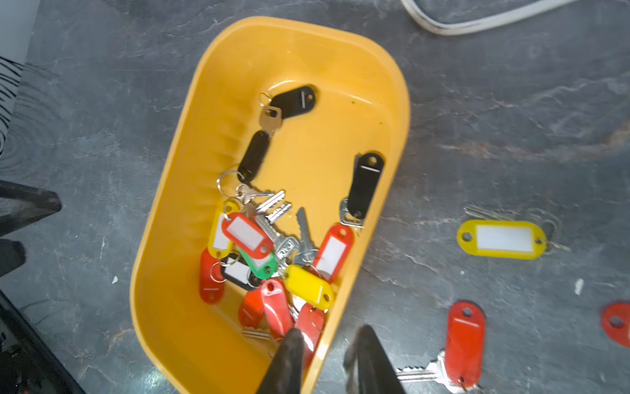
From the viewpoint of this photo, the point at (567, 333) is 155 millimeters away.
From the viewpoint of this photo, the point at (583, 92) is 152 millimeters away.
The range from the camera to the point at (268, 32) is 185 millimeters.
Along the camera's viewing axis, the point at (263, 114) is 248 millimeters out.
